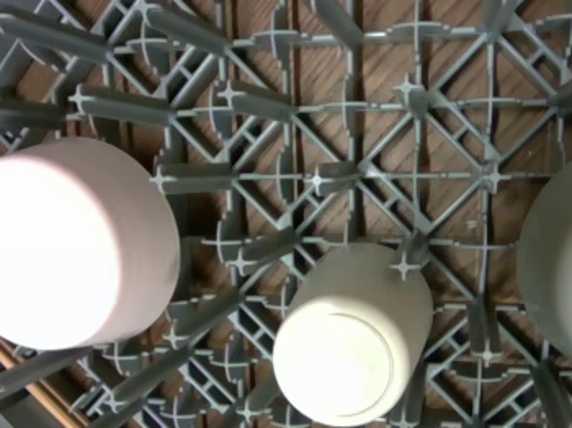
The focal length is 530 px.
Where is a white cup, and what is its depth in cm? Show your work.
Pixel: (59, 219)
Opposite edges: (37, 145), (87, 345)
Apparent size = √((87 - 37)² + (345 - 145)²) = 206 px
Real size ≈ 10.1 cm
Distance = focal length · real size / apparent size = 530 · 10.1 / 206 = 26.0 cm
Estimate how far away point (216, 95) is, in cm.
30.3
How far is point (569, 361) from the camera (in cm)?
30.5
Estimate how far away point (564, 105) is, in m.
0.266
